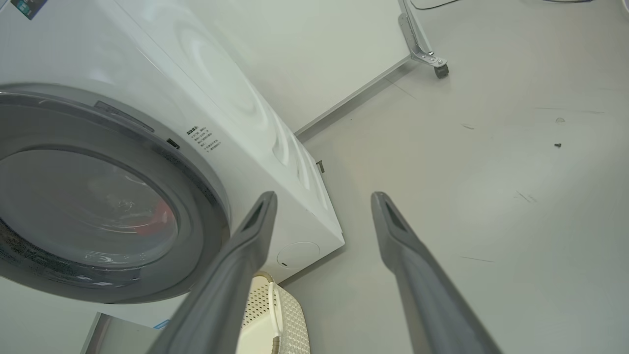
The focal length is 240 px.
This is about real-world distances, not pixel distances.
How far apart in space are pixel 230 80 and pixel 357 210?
1.502 ft

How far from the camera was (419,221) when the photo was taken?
0.557 m

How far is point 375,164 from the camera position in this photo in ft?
2.495

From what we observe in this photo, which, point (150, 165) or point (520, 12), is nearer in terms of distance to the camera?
point (150, 165)

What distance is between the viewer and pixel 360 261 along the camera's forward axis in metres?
0.570

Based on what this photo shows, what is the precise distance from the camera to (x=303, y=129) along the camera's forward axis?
1042mm

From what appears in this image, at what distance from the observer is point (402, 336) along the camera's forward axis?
42.5 cm

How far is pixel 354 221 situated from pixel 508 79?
60.4 centimetres

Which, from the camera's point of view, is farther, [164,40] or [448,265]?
[448,265]

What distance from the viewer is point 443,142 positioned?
2.197 feet

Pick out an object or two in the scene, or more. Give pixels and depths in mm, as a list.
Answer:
- door (207, 196): 370 mm

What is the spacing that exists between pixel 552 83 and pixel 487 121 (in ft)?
0.588

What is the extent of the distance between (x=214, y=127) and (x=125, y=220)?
1.144 ft

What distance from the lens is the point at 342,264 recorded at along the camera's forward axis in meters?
0.592

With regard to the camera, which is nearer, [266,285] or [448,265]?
[448,265]

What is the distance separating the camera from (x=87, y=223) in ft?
1.584

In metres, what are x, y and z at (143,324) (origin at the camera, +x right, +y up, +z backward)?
(-0.431, -0.380, -0.600)

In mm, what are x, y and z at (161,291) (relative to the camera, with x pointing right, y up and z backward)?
(-310, -239, -490)
